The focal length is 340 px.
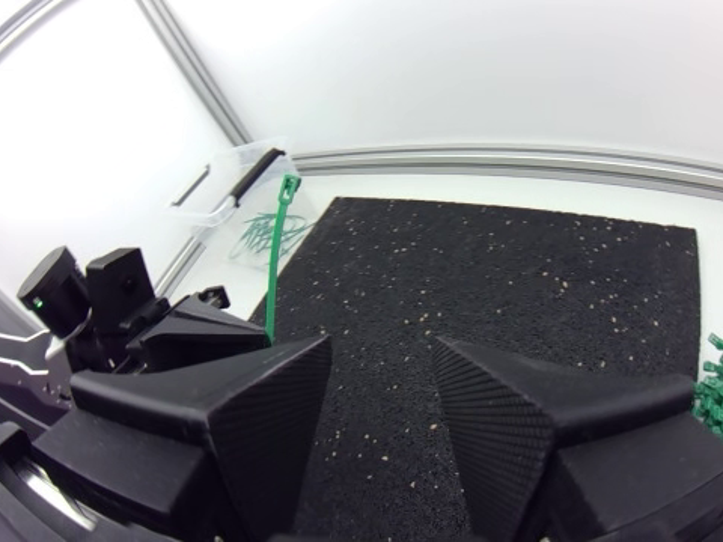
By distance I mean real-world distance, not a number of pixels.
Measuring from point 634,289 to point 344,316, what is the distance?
360 mm

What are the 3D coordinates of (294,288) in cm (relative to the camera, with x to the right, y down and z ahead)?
(-10.5, 2.7, 53.0)

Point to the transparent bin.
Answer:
(244, 184)

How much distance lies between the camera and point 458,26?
373mm

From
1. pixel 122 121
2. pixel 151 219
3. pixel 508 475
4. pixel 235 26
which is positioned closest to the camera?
pixel 508 475

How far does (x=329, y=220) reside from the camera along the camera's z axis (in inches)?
23.76

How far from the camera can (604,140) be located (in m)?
0.386

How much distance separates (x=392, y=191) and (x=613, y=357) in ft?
1.470

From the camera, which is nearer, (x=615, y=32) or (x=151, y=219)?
(x=615, y=32)

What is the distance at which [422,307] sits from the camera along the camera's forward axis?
15.97 inches

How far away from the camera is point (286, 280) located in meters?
0.553

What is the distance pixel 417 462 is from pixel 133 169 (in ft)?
2.647

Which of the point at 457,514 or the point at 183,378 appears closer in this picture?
the point at 183,378

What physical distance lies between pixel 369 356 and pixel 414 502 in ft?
0.586

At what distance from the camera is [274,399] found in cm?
8.0

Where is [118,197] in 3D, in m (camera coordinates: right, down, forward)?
(-0.568, -0.159, 0.635)

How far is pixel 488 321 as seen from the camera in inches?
13.93

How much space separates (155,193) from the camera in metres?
0.709
